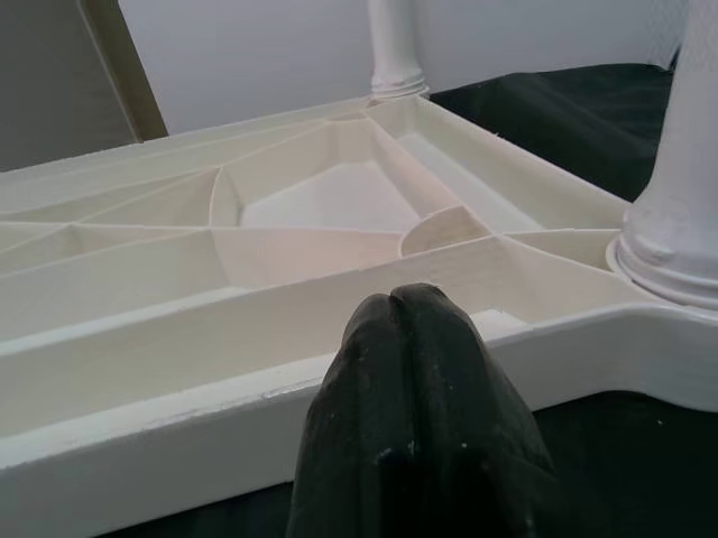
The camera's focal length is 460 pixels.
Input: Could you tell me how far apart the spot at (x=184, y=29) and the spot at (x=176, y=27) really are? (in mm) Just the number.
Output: 9
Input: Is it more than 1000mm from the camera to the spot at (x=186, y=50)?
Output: no
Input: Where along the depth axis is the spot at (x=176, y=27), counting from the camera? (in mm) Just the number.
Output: 495
